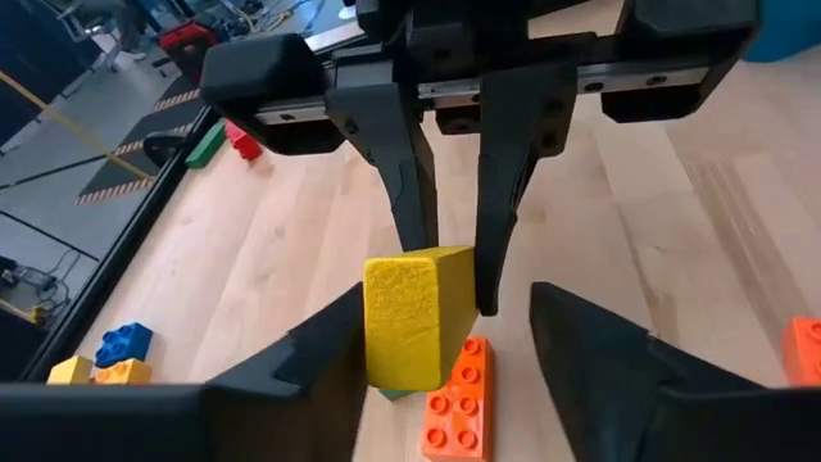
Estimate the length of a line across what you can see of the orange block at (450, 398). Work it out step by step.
Actual size ≈ 3.5 cm
Endpoints: (427, 398), (492, 400)
Size in pixels = √((492 − 427)² + (400 − 398)²) = 65 px
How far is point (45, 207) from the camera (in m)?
2.956
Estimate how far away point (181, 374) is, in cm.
32.5
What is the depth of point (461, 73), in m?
0.151
